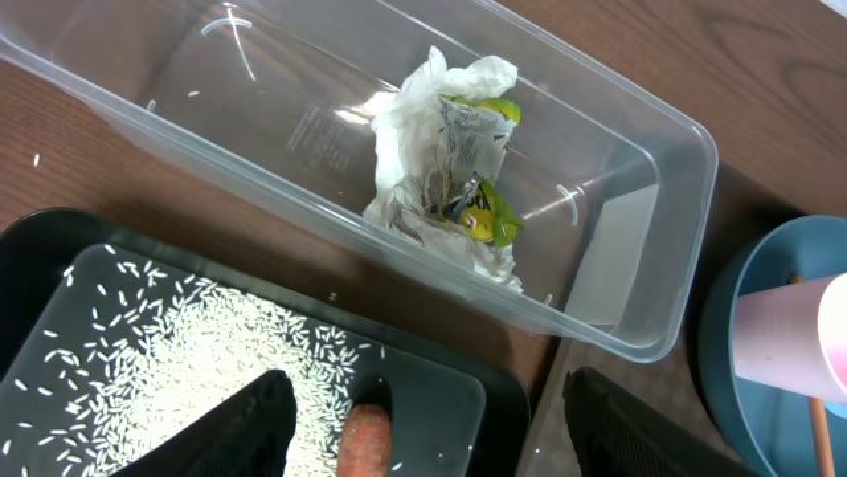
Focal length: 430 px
viewer distance to the black tray at (x=43, y=243) - 21.0 centimeters
lateral correction for the black tray at (x=43, y=243) - left
